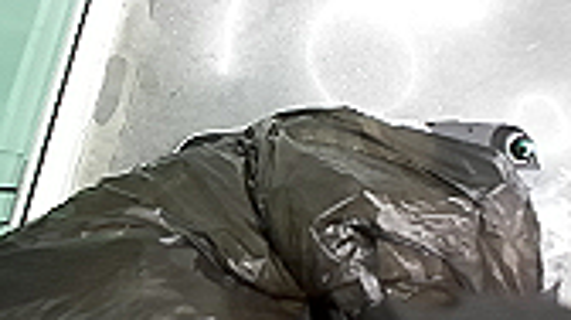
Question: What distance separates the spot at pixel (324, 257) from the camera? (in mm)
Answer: 113

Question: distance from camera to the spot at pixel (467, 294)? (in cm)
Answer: 12.2

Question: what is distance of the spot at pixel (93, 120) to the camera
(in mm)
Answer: 680

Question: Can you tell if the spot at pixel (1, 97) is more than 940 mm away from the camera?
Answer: no

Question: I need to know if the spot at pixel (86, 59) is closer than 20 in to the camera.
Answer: no

